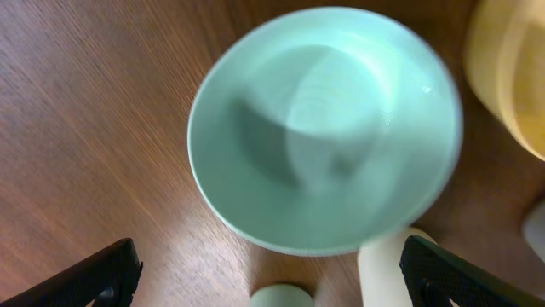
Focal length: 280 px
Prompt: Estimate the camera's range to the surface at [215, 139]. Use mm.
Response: around 146 mm

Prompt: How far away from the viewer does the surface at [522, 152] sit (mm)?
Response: around 174 mm

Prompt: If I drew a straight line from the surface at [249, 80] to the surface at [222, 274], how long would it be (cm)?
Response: around 16.2 cm

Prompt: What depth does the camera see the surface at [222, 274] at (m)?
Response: around 0.229 m

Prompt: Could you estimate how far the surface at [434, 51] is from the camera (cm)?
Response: around 14.9 cm

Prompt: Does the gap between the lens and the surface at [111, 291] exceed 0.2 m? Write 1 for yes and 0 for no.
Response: 0

